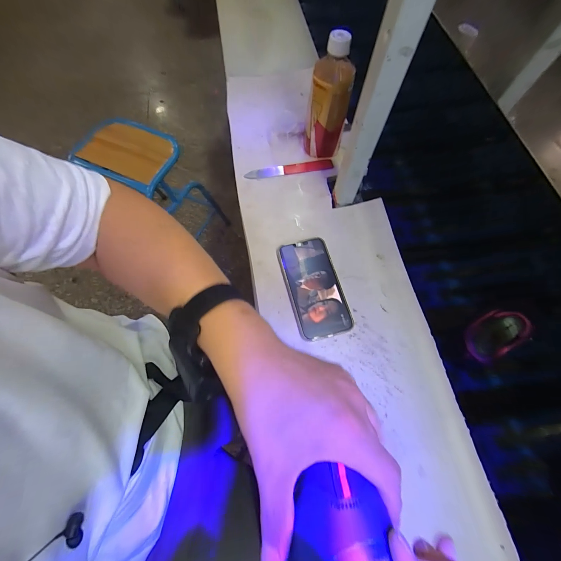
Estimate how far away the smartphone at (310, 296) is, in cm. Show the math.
Opposite edges: (300, 241), (329, 337)
Real span across the line of sight ~ 16.0 cm
Span in the image = sqrt((329 - 300)**2 + (337 - 241)**2) = 100 px
Focal length ~ 270 px
Depth = focal length * real span / span in the image = 270 * 16.0 / 100 = 43.2 cm
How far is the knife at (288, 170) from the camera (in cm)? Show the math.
Opposite edges: (244, 176), (333, 163)
Real span across the line of sight ~ 17.5 cm
Span in the image = sqrt((333 - 244)**2 + (176 - 163)**2) = 90 px
Depth = focal length * real span / span in the image = 270 * 17.5 / 90 = 52.5 cm
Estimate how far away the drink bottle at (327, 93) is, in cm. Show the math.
Opposite edges: (341, 28), (319, 158)
Real span across the line of sight ~ 22.3 cm
Span in the image = sqrt((341 - 319)**2 + (158 - 28)**2) = 132 px
Depth = focal length * real span / span in the image = 270 * 22.3 / 132 = 45.6 cm
